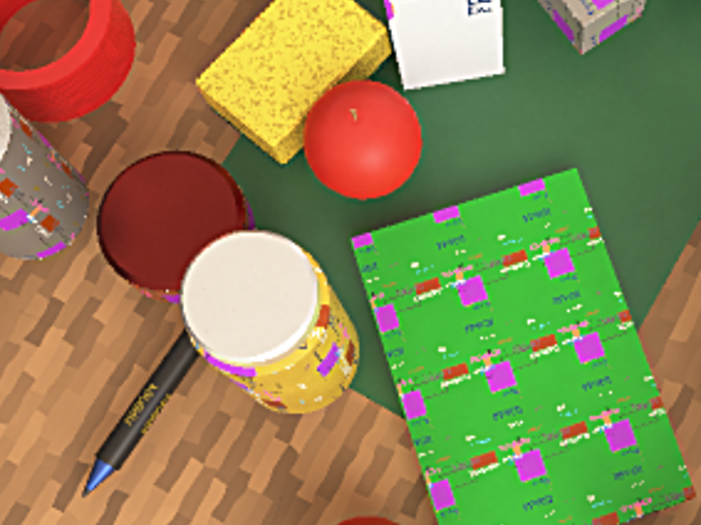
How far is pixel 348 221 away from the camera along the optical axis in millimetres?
733

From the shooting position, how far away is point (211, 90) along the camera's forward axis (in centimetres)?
72.7

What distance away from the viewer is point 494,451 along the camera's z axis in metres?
0.669

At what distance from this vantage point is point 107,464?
69.6 centimetres

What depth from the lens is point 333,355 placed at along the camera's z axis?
634mm

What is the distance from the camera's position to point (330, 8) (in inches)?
28.84

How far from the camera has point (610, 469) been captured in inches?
25.84

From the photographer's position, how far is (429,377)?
0.686 meters

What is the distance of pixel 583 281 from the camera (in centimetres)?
68.9
